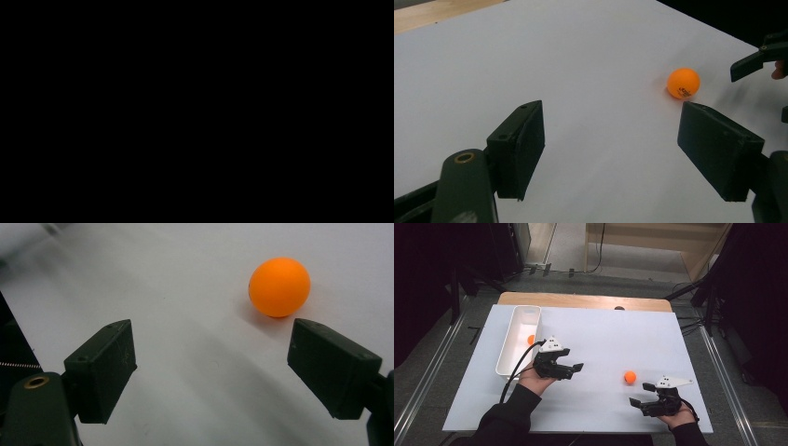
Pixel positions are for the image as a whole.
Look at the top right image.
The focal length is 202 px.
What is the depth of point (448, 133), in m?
0.198
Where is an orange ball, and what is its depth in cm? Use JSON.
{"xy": [684, 83], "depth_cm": 25.0}
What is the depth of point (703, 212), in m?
0.191
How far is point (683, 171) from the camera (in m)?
0.213
